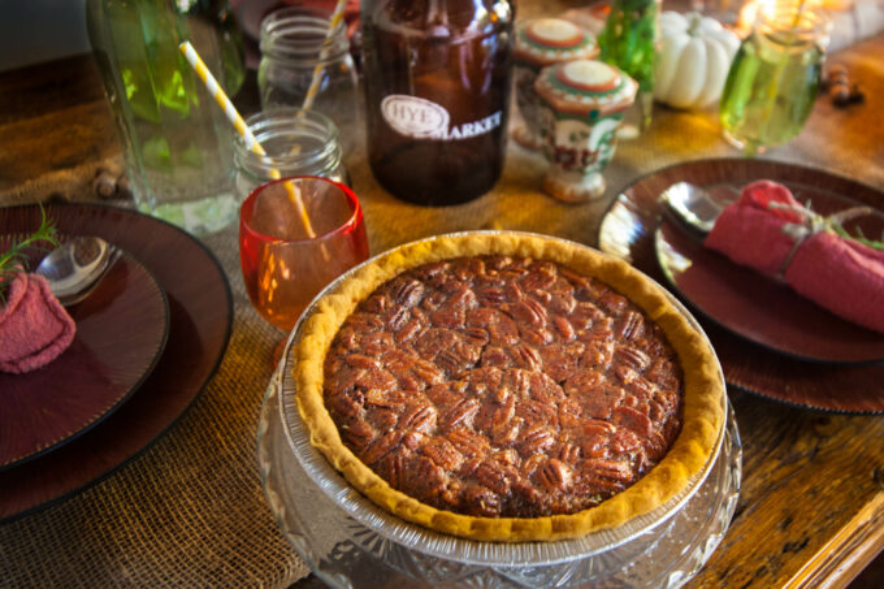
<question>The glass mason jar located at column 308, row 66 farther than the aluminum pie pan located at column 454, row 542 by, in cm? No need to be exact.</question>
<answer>The glass mason jar located at column 308, row 66 is 30 centimetres farther back.</answer>
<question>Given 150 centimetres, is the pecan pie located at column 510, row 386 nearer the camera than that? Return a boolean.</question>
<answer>true</answer>
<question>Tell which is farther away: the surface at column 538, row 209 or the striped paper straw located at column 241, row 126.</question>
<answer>I'd go with the surface at column 538, row 209.</answer>
